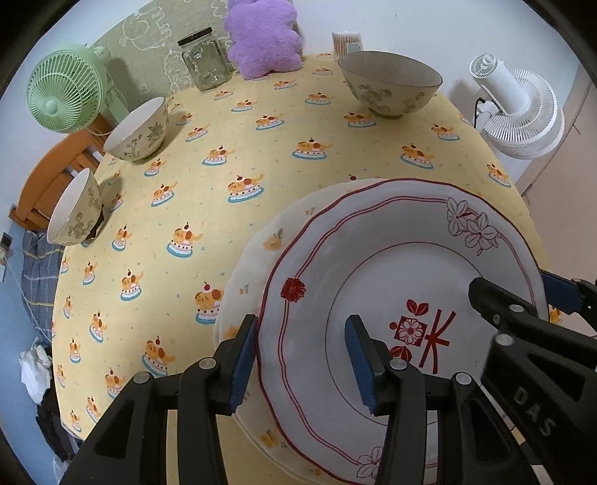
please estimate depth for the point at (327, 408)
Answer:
The depth is 10.0 cm.
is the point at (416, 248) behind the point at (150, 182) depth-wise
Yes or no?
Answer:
no
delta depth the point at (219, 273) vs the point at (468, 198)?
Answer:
My estimate is 7.8 cm.
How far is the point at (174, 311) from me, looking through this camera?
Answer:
The depth is 17.9 cm.
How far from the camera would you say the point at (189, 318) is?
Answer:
Around 17.5 cm.
